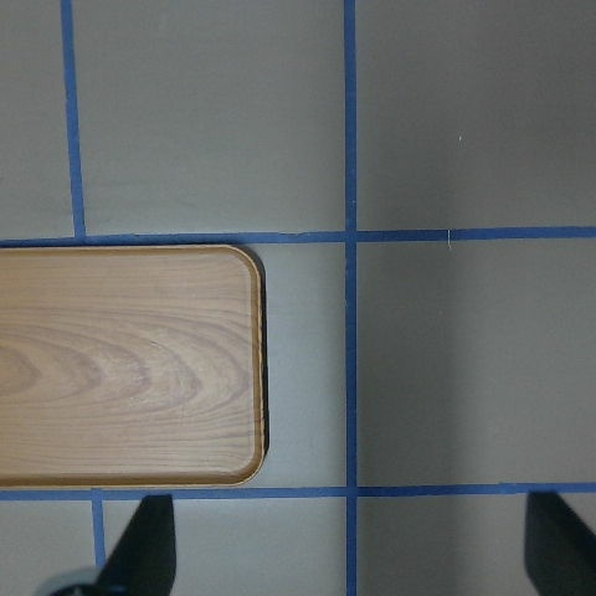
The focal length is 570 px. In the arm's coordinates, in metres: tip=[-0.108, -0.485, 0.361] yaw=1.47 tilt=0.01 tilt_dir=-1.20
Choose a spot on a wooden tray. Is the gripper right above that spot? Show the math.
Wooden tray: at (87, 366)
Where the gripper would land: (320, 318)
Error right in the picture ≈ -0.214 m
Error up in the picture ≈ -0.045 m
Picture right, in the arm's axes = (cos(yaw), sin(yaw)) = (cos(1.47), sin(1.47)) = (0.101, 0.995)
Picture up, in the arm's axes = (-sin(yaw), cos(yaw)) = (-0.995, 0.101)
Move = error right × picture right + error up × picture up = -0.214 × (0.101, 0.995) + (-0.045) × (-0.995, 0.101) = (0.023, -0.217) m
New position = tip + move = (-0.108, -0.485) + (0.023, -0.217) = (-0.085, -0.702) m
Distance to move = √(0.023² + (-0.217)²) = 0.218 m
Lined up (within 0.02 m)? 0.218 ≥ 0.02, so no
